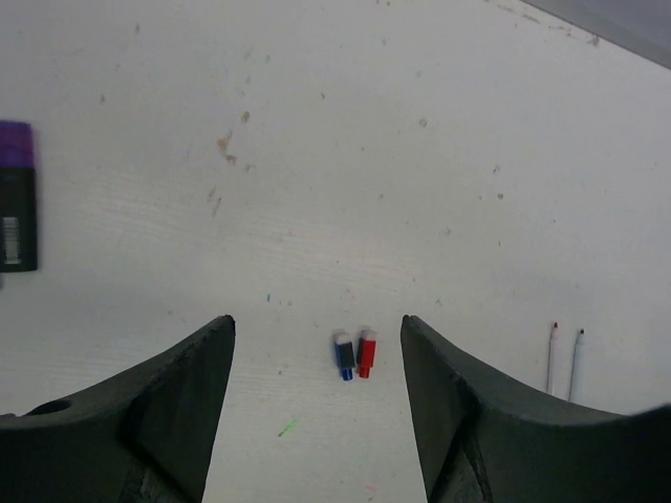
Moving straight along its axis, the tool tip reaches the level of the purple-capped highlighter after 133 mm.
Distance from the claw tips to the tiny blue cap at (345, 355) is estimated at 209 mm.
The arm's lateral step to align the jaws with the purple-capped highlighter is 214 mm to the left.
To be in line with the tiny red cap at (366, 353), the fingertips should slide 30 mm to the right.
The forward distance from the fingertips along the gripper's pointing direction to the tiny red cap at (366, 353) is 90 mm.
